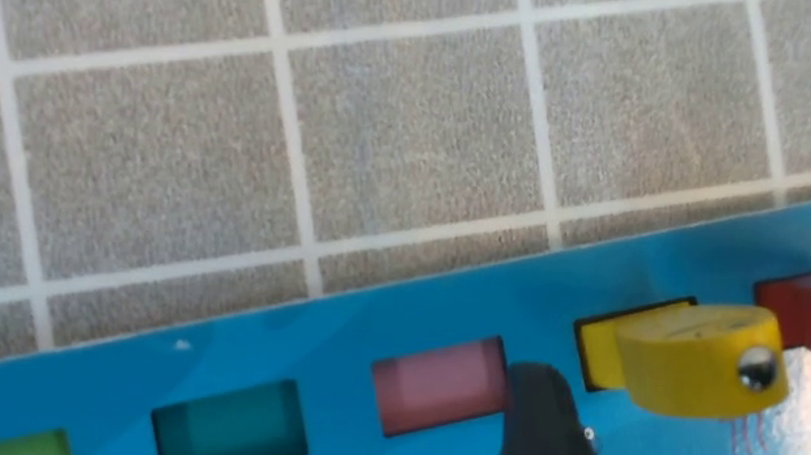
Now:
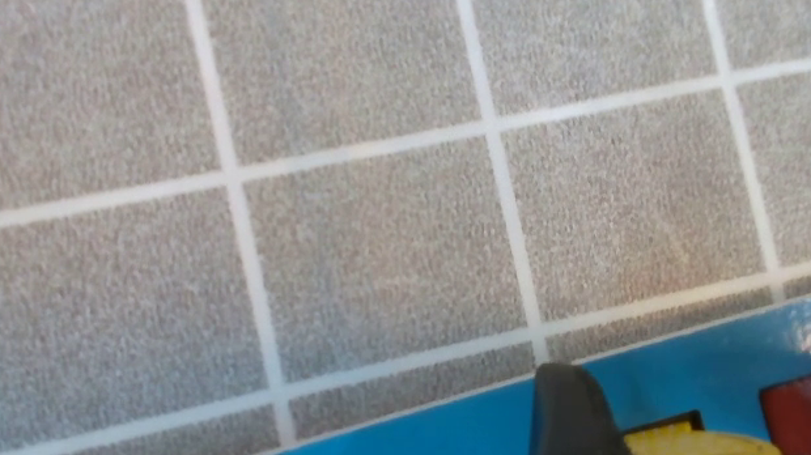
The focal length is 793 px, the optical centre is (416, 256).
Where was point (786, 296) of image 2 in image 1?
[788, 201]
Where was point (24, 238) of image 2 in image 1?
[81, 84]
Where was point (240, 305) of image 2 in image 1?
[278, 165]
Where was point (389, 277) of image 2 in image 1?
[419, 153]
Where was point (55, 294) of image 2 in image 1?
[108, 139]
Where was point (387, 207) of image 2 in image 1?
[422, 86]
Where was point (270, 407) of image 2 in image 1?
[300, 262]
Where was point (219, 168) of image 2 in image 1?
[266, 34]
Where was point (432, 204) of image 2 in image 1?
[464, 87]
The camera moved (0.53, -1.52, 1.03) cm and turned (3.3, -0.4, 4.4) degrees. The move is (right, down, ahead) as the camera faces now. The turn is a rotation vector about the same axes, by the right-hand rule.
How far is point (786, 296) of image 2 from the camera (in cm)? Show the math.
Match in image 1: (788, 201)
Lens distortion: small
Without the rotation = (788, 201) rotated by (-3.3, 0.4, -4.4) degrees = (790, 218)
Shift in y = 218 − 296 = -78 px
Pixels from centre = 218 − 256 = -38 px
Depth = (focal length × move down − pixels from centre × move ahead) ÷ shift = (793 × (-1.52) − (-38) × 1.03) ÷ (-78) = (-1205.36 − (-39.14)) ÷ (-78) = -1166.22 ÷ (-78) = 15.0 cm
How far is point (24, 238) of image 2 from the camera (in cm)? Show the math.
Match in image 1: (81, 84)
Lens distortion: small
Without the rotation = (81, 84) rotated by (-3.3, 0.4, -4.4) degrees = (80, 157)
Shift in y = 157 − 238 = -81 px
Pixels from centre = 157 − 256 = -99 px
Depth = (focal length × move down − pixels from centre × move ahead) ÷ shift = (793 × (-1.52) − (-99) × 1.03) ÷ (-81) = (-1205.36 − (-101.97)) ÷ (-81) = -1103.39 ÷ (-81) = 13.6 cm
